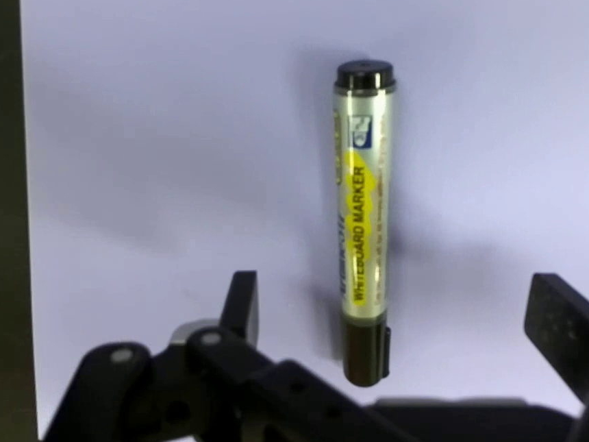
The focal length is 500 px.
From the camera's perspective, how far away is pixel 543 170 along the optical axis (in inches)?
6.83

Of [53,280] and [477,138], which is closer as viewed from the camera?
[477,138]

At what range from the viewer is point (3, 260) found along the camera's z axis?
0.667 ft

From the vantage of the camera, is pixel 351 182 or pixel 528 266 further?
pixel 528 266

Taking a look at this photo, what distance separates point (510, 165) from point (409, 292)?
0.204 feet

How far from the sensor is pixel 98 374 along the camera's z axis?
0.327ft

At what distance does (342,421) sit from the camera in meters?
0.08

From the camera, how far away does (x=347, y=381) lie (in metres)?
0.23

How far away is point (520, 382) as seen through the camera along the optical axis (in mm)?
221

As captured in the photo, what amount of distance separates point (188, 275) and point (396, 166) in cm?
9.2

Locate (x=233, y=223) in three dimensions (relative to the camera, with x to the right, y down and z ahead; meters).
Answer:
(-0.023, 0.001, 0.189)

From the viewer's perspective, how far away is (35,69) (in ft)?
0.54

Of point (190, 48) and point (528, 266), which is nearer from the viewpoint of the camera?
point (190, 48)

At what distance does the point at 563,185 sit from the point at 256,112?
4.33 inches

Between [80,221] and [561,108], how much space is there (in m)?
0.17

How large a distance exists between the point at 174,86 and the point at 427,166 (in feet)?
0.29

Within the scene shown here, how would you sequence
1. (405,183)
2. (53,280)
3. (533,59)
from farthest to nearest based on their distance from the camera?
(53,280)
(405,183)
(533,59)

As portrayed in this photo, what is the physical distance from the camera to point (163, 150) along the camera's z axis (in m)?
0.18

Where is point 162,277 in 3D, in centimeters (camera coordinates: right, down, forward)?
(-5.3, 2.3, 20.3)

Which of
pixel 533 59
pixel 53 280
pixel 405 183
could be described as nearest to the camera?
pixel 533 59

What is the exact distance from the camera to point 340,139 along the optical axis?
0.16 m

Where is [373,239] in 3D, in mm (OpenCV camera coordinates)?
(27, 6, 170)
